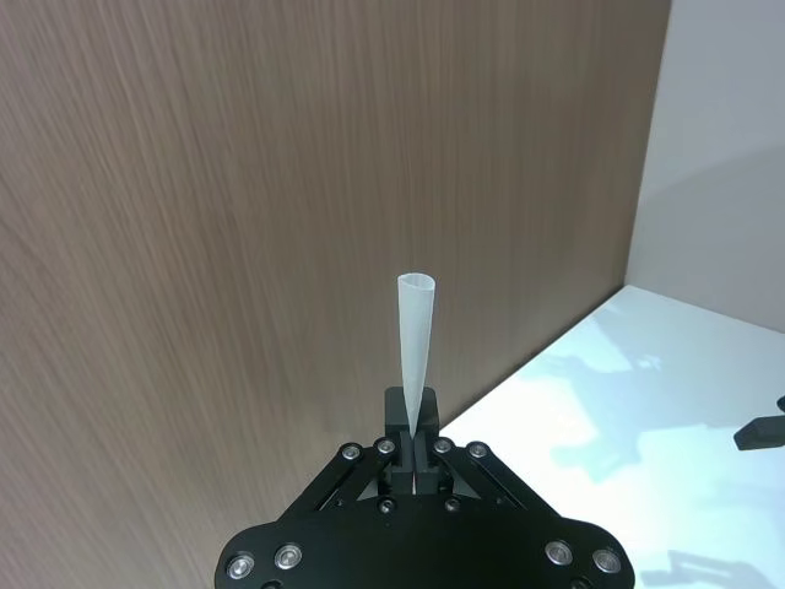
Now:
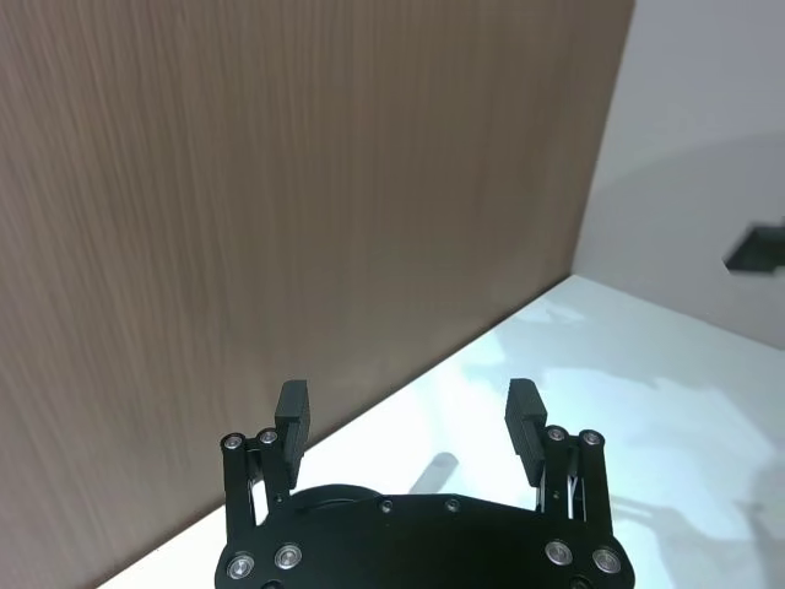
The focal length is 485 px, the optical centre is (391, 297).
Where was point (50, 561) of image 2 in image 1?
out of view
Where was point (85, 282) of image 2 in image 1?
[166, 371]
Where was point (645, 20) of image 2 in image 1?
[683, 27]
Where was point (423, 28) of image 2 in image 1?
[445, 96]
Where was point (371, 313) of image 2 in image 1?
hidden
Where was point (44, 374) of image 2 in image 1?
[141, 448]
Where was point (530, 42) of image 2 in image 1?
[556, 79]
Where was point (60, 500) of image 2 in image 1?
[161, 545]
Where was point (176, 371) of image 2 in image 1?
[246, 431]
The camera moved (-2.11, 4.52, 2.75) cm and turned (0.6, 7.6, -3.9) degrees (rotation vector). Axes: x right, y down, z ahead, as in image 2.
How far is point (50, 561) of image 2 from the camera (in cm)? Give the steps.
In image 1: out of view, so can't triangulate
Depth by eye ≈ 28.9 cm
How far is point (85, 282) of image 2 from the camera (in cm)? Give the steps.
In image 1: (166, 371)
Lens distortion: small
Without the rotation = (166, 371) rotated by (-0.6, -7.6, 3.9) degrees = (77, 363)
Disparity in y = 363 - 282 = 81 px
Pixels from centre = 363 - 297 = 66 px
Depth = (focal length × move down - pixels from centre × move ahead) / disparity = (485 × 4.52 - 66 × 2.75) / 81 = (2192.2 - 181.5) / 81 = 2010.7 / 81 = 24.8 cm
